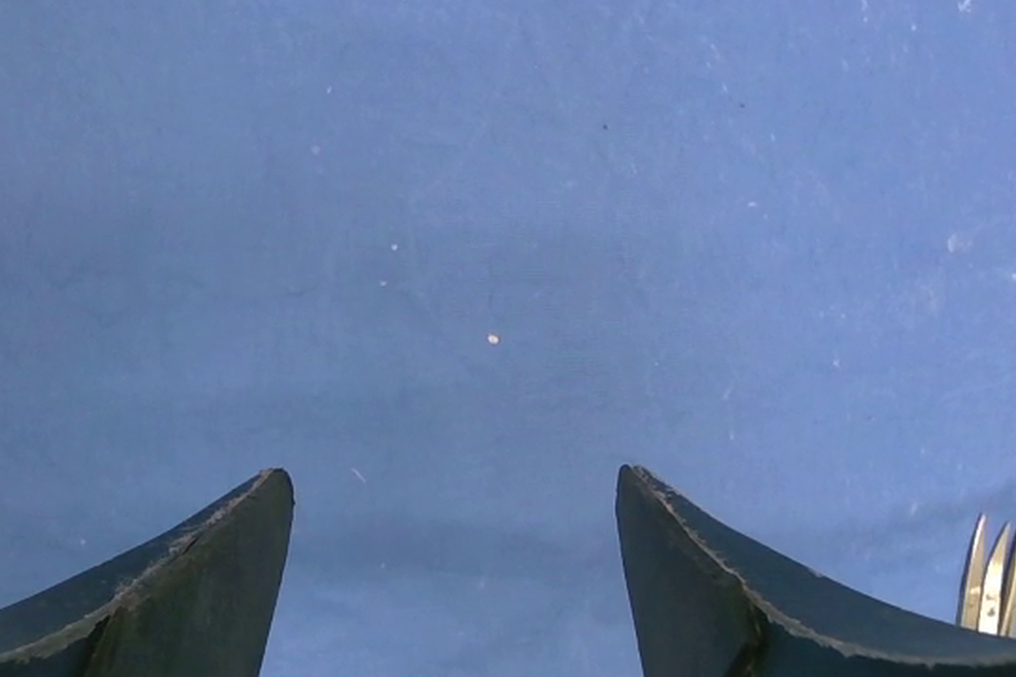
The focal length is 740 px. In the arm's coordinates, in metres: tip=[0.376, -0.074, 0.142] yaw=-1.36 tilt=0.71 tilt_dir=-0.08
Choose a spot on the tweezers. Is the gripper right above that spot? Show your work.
Tweezers: pixel (992, 585)
Going straight down, the gripper lands at: (389, 370)
Gap right in the image ≈ 0.294 m
Gap up in the image ≈ -0.122 m
Image right, in the arm's axes = (cos(yaw), sin(yaw)) = (cos(-1.36), sin(-1.36)) = (0.209, -0.978)
Image up, in the arm's axes = (-sin(yaw), cos(yaw)) = (0.978, 0.209)
Move = gap right * image right + gap up * image up = 0.294 * (0.209, -0.978) + (-0.122) * (0.978, 0.209) = (-0.058, -0.313) m
New position = tip + move = (0.376, -0.074) + (-0.058, -0.313) = (0.318, -0.387) m
Distance to move = sqrt((-0.058)^2 + (-0.313)^2) = 0.318 m
Lined up (within 0.02 m)? 0.318 >= 0.02, so no
